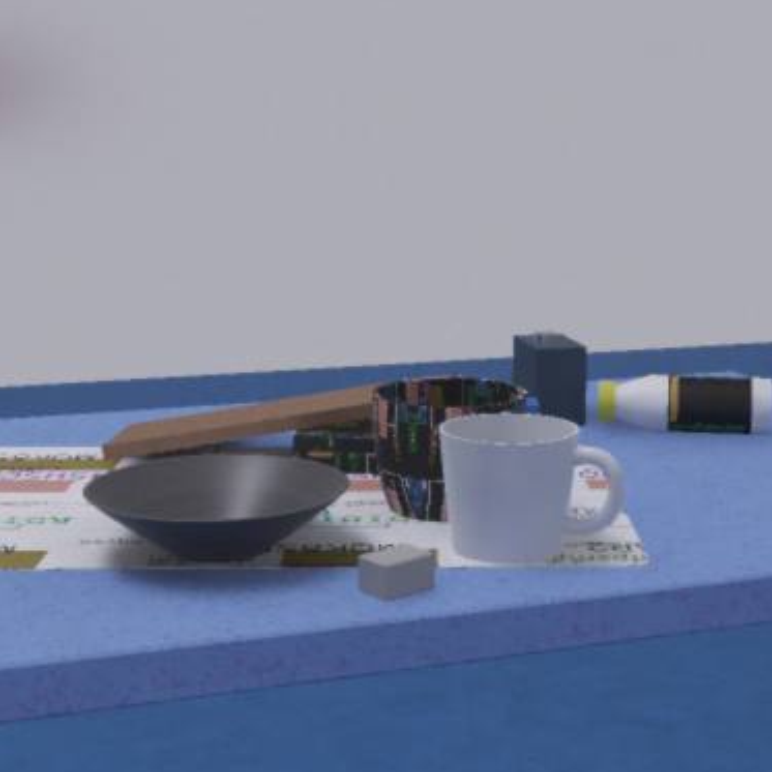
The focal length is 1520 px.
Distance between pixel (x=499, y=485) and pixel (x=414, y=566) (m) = 0.071
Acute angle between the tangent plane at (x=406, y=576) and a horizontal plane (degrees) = 90
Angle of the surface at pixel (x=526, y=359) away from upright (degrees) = 1
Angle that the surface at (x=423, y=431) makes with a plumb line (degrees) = 1
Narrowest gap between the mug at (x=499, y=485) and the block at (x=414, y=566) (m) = 0.044
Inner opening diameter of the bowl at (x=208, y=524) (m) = 0.143
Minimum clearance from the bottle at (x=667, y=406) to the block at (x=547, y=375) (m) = 0.011
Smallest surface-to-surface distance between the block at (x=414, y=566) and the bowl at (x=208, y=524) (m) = 0.041
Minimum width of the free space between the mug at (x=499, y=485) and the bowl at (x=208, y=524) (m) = 0.054
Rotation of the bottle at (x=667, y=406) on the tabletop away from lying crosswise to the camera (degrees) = 11
